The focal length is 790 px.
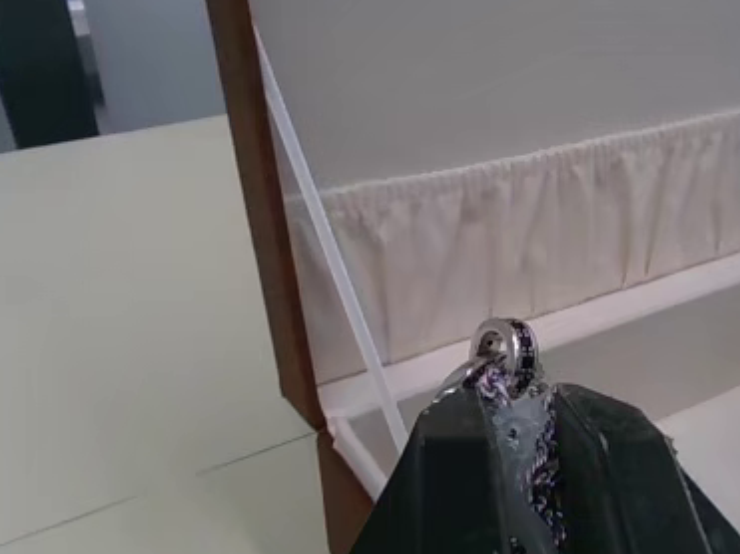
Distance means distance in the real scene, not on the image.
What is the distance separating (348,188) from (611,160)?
9.8cm

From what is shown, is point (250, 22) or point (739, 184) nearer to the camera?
point (250, 22)

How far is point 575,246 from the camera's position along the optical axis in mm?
275

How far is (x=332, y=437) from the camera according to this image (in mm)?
230

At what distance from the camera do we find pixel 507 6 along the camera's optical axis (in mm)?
246

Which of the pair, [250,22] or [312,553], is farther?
[312,553]

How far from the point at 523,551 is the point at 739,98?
26.2cm

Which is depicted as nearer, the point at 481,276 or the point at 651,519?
the point at 651,519

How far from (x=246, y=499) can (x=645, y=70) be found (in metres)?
0.209

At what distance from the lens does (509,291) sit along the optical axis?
0.268 meters

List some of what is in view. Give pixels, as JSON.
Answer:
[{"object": "silver chain", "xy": [545, 481]}]

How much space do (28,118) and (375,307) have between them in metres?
0.706

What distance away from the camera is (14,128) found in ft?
2.764

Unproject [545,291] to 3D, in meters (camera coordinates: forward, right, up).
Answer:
(0.274, 0.062, -0.005)

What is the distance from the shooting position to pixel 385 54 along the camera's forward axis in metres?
0.236

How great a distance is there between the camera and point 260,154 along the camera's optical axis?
208 millimetres

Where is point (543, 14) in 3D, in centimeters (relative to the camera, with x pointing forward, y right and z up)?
(25.2, 5.5, 8.3)

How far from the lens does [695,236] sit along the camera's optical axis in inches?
11.74
